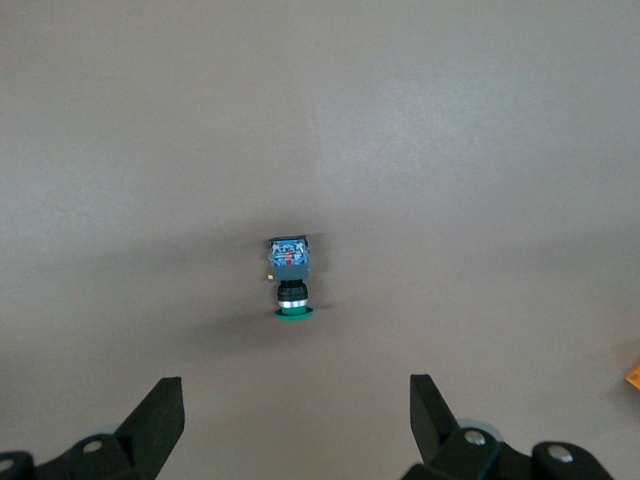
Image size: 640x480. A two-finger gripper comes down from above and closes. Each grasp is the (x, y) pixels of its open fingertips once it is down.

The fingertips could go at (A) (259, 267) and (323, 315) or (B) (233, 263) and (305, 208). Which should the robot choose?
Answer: A

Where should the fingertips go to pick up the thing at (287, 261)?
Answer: [[259, 276], [321, 273]]

